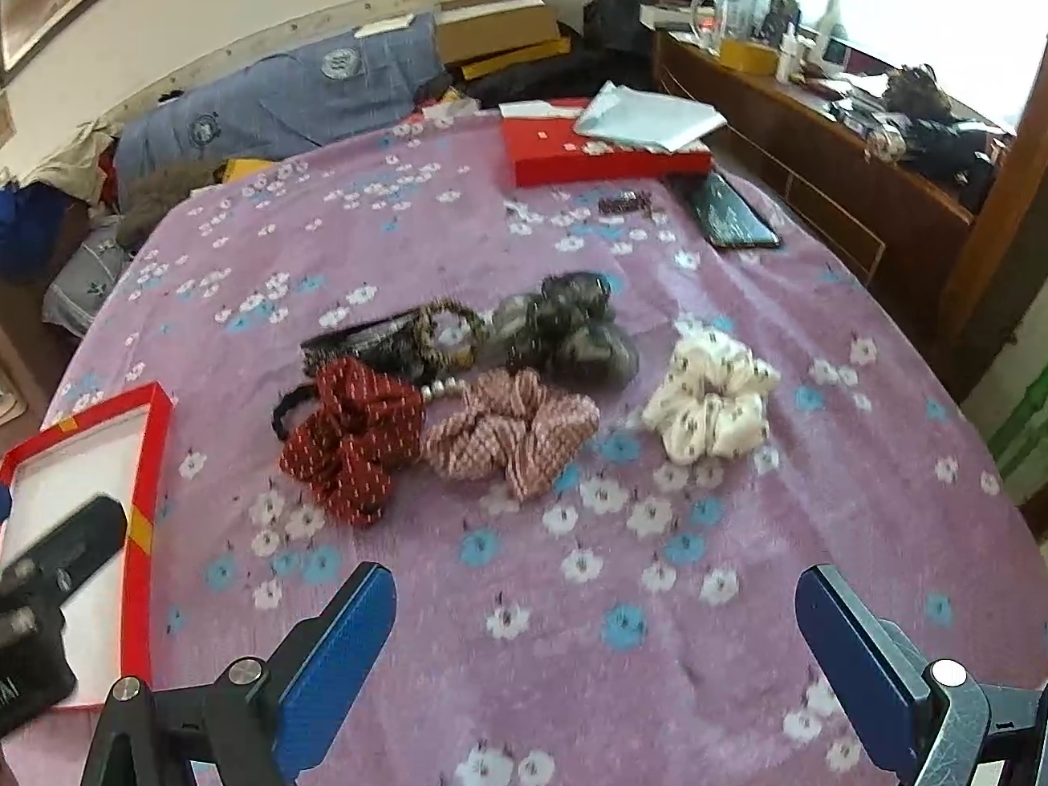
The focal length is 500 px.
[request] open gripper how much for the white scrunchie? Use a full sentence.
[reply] The estimated width of the white scrunchie is 7.2cm.
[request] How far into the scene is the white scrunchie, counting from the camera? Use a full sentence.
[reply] The white scrunchie sits 28.6cm from the camera.
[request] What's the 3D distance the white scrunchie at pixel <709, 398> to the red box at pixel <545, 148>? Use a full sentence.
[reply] From the white scrunchie at pixel <709, 398> to the red box at pixel <545, 148> it is 38.3cm.
